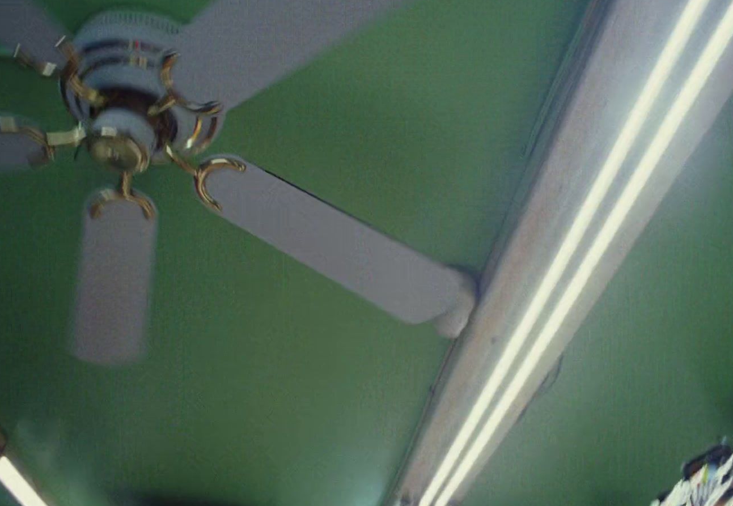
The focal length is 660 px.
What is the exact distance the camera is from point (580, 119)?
1.07 m

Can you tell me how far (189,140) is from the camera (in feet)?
3.50

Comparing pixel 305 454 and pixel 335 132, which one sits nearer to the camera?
pixel 335 132

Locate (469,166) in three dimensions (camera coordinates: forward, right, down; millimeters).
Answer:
(1358, 212, -179)

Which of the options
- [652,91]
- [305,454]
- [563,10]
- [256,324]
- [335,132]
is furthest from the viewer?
[305,454]

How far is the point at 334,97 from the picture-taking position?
49.8 inches

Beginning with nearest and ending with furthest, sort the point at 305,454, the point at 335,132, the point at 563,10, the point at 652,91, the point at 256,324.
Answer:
the point at 652,91 → the point at 563,10 → the point at 335,132 → the point at 256,324 → the point at 305,454

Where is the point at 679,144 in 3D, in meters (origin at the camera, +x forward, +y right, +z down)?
(0.86, 0.41, -0.14)

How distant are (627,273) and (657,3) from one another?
2.42 feet

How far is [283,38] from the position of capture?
843 millimetres

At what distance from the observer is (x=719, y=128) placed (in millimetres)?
1219

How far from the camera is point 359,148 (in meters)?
1.35

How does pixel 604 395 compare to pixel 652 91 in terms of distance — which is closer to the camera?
pixel 652 91

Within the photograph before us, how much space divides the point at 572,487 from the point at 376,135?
145cm

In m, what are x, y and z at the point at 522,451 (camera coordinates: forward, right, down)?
(2.03, 0.47, 0.60)

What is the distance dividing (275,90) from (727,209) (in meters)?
0.94

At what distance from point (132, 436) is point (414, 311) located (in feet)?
4.47

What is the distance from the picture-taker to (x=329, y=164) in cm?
139

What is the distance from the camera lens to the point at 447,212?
1449 millimetres

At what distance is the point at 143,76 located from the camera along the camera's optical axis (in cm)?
99

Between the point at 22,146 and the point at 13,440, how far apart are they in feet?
5.02

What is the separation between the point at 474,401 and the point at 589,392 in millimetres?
512
